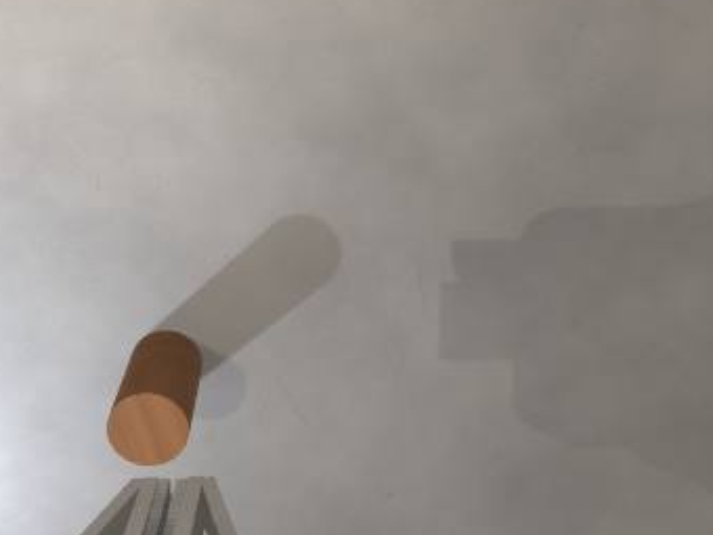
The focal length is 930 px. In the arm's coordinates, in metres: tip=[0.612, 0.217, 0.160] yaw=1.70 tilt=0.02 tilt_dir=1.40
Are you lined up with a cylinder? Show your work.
Cylinder: at (156, 399)
Where the gripper would land: (240, 171)
Error right in the image ≈ -0.026 m
Error up in the image ≈ -0.059 m
Image right, in the arm's axes = (cos(yaw), sin(yaw)) = (cos(1.70), sin(1.70)) = (-0.129, 0.992)
Image up, in the arm's axes = (-sin(yaw), cos(yaw)) = (-0.992, -0.129)
Move = error right · image right + error up · image up = -0.026 · (-0.129, 0.992) + (-0.059) · (-0.992, -0.129) = (0.062, -0.018) m
Goal = tip + move = (0.612, 0.217) + (0.062, -0.018) = (0.674, 0.199) m
Distance to move = √(0.062² + (-0.018)²) = 0.065 m
Lined up (within 0.02 m)? 0.065 ≥ 0.02, so no
